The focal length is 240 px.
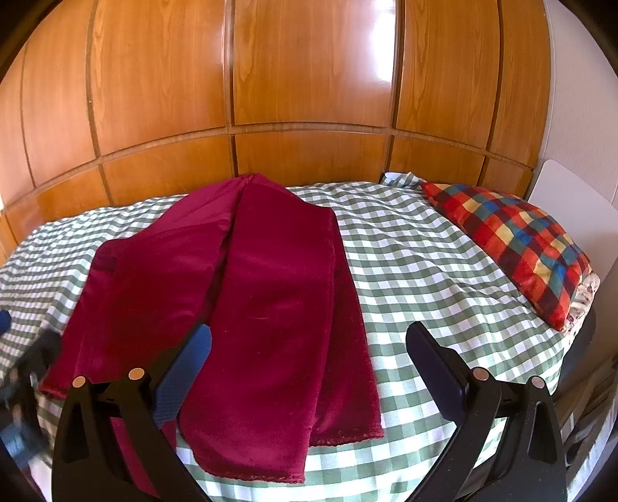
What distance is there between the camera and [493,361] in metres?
0.190

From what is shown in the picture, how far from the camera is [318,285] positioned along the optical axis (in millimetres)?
264

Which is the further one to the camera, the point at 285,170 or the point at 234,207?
the point at 285,170

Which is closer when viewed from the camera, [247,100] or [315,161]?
[247,100]

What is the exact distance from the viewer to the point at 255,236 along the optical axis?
317 millimetres

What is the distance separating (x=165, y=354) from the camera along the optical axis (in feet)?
0.234

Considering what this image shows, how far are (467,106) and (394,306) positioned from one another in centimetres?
62.4

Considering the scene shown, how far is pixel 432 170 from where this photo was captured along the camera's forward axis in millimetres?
597

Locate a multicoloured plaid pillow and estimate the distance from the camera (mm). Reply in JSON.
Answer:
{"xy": [513, 243], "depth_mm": 311}

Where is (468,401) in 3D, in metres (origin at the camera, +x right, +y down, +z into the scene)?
(0.052, 0.048, 0.054)

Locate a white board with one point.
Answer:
(567,200)

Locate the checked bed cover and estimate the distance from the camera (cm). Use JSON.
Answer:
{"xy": [425, 270], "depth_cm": 31.4}

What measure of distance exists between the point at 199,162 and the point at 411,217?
496 mm

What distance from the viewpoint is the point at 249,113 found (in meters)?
0.454

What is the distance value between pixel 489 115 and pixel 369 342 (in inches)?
29.68

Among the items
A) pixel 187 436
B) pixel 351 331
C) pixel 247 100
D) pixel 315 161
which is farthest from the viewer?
pixel 315 161

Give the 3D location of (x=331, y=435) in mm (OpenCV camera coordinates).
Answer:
(16, 137, 142)

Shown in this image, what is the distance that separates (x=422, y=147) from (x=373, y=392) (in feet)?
2.000

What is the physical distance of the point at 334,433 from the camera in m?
0.143

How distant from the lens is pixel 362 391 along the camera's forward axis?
6.81 inches
